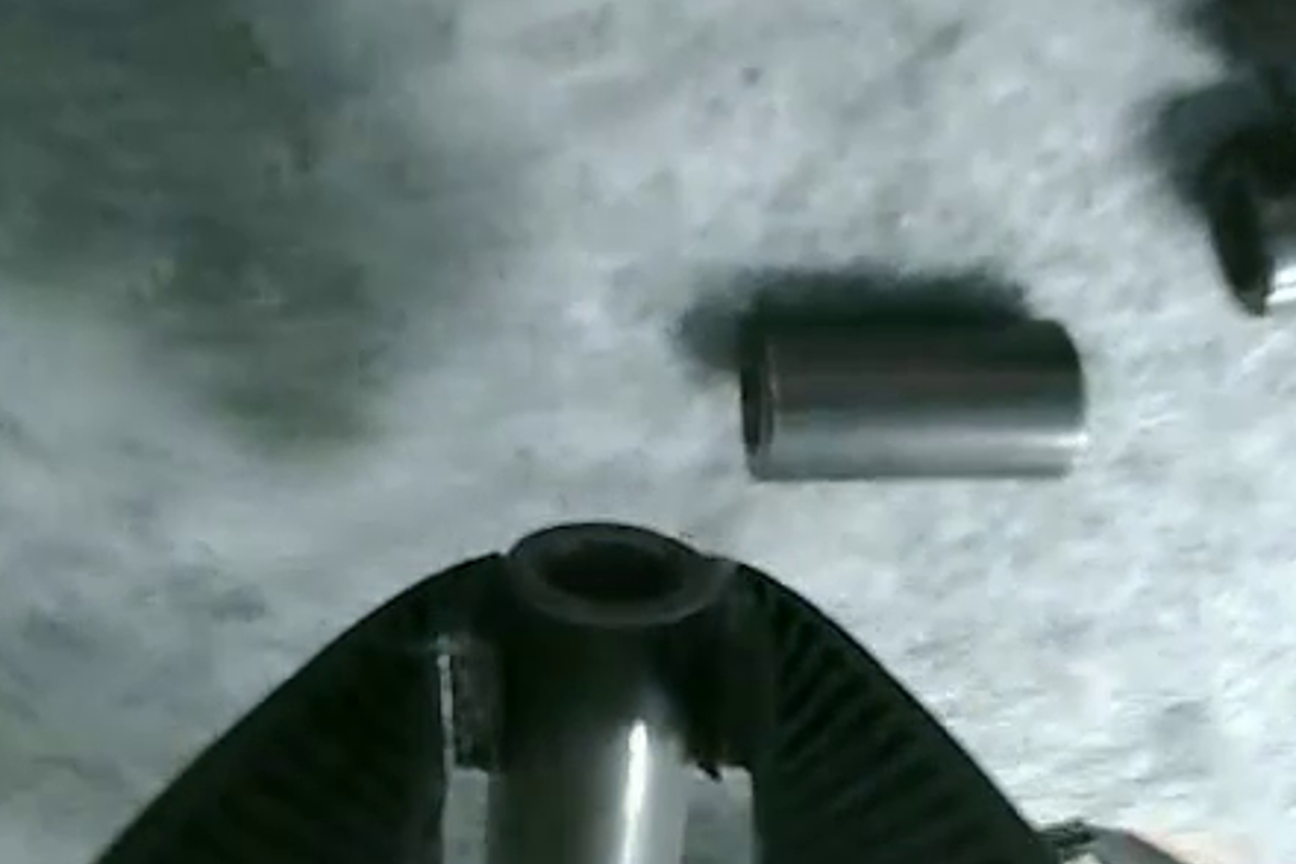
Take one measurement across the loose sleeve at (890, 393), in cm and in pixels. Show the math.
Actual span ~ 3.5 cm
Opposite edges: (742, 396), (1086, 390)
Span in the image = sqrt((1086 - 742)**2 + (396 - 390)**2) = 344 px
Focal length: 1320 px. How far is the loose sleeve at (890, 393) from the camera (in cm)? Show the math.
Depth = focal length * actual span / span in the image = 1320 * 3.5 / 344 = 13.4 cm
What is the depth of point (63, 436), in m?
0.14
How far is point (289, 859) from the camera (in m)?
0.09
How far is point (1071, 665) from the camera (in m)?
0.19
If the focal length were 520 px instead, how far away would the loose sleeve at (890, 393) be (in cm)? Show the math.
Depth = focal length * actual span / span in the image = 520 * 3.5 / 344 = 5.3 cm
